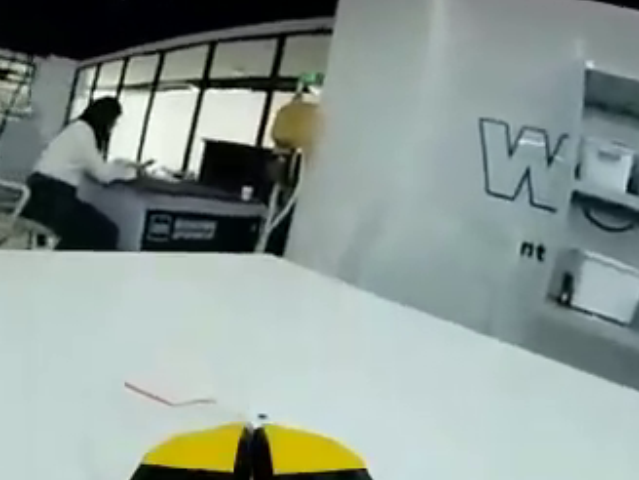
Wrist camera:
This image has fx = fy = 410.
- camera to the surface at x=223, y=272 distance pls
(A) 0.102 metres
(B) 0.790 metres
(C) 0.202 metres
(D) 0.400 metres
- B
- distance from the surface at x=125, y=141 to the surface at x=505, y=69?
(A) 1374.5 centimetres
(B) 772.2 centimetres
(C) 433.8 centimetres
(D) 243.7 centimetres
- C
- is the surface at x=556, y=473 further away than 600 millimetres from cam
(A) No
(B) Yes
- A
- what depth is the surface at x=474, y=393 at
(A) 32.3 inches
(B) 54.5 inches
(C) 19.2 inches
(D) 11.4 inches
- C
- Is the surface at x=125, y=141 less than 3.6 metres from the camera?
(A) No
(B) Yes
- A
